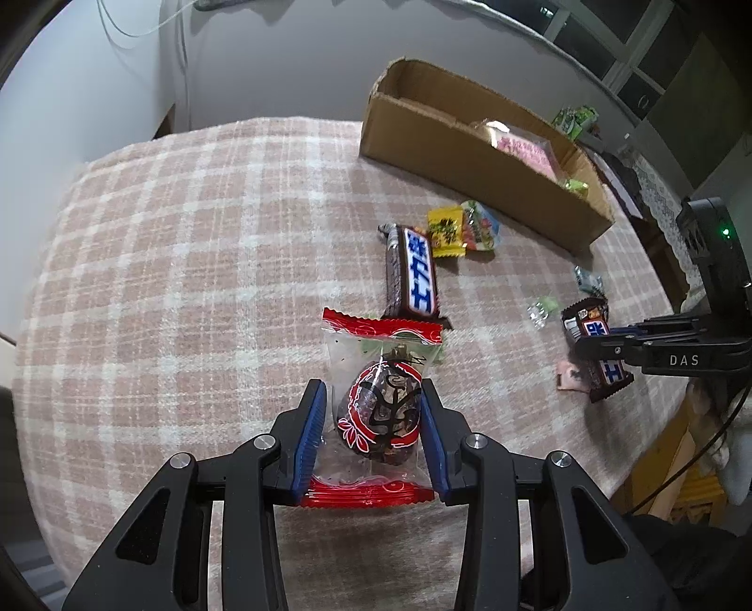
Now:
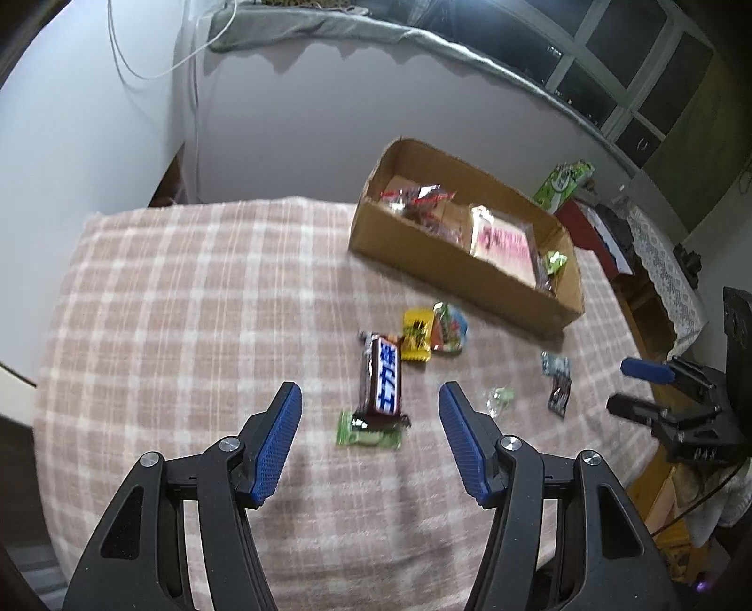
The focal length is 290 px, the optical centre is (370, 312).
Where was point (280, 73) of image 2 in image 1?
[270, 23]
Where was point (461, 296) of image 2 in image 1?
[485, 203]
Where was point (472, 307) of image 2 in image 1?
[498, 214]
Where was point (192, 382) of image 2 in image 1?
[182, 298]
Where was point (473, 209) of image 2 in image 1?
[489, 124]
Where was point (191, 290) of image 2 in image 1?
[183, 204]
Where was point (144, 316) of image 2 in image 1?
[131, 238]
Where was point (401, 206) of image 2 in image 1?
hidden
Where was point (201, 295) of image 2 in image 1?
[195, 207]
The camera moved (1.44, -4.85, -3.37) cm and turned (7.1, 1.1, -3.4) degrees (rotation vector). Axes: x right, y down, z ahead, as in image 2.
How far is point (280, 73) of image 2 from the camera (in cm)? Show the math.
In image 1: (270, 23)
Lens distortion: too large to triangulate
Depth by eye ≈ 43.5 cm
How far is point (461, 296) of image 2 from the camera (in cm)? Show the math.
In image 1: (485, 203)
Lens distortion: too large to triangulate
Depth by eye ≈ 28.2 cm
